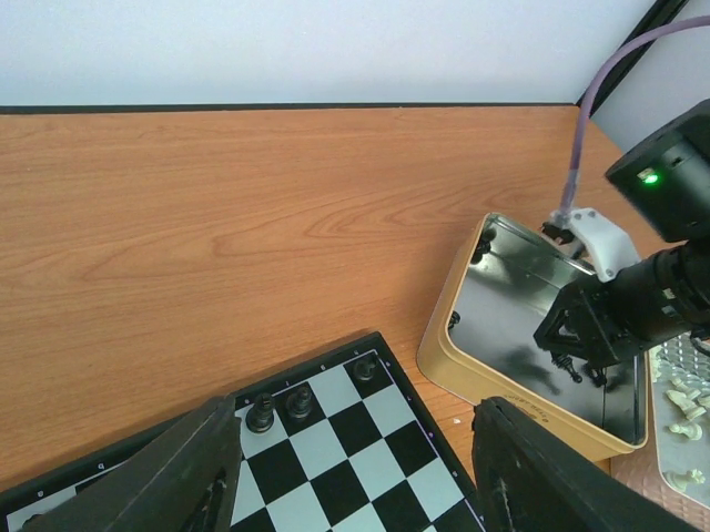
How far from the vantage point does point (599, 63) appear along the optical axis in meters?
0.761

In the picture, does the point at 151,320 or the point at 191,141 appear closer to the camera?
the point at 151,320

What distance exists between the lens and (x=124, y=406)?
0.302 meters

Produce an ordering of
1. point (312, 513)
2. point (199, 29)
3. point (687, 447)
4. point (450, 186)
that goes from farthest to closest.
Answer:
point (450, 186), point (199, 29), point (687, 447), point (312, 513)

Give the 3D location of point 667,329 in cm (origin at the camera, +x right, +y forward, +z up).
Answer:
(21.8, 29.6, -4.3)

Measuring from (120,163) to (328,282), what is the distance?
239mm

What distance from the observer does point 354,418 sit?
1.062ft

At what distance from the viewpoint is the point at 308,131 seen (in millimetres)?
535

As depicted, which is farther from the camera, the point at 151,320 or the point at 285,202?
the point at 285,202

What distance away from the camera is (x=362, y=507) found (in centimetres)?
29.0

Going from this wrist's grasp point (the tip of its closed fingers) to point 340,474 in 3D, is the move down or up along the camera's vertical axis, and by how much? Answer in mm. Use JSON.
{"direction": "down", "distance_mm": 108}

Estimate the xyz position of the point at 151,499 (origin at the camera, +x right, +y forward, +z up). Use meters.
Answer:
(-0.031, 0.066, -0.036)

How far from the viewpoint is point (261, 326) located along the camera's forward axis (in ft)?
1.201

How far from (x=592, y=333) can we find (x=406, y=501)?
180mm

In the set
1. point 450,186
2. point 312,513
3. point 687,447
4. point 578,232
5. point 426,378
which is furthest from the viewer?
point 450,186

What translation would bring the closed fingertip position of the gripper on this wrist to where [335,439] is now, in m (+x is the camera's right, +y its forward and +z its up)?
(-0.013, 0.216, -0.089)

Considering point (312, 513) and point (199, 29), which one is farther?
point (199, 29)

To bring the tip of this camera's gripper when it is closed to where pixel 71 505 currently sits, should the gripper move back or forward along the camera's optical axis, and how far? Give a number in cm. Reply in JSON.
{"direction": "back", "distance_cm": 3.8}

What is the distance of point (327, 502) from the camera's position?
0.285m

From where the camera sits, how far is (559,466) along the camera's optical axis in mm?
71

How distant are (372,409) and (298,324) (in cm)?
9.7

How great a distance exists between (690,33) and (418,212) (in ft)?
1.873

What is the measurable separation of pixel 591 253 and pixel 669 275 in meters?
0.060

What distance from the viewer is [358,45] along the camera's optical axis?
556mm

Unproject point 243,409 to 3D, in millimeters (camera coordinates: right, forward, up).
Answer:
(-76, 306, -101)

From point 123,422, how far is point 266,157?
306mm

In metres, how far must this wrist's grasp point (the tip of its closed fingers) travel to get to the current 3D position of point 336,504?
0.227
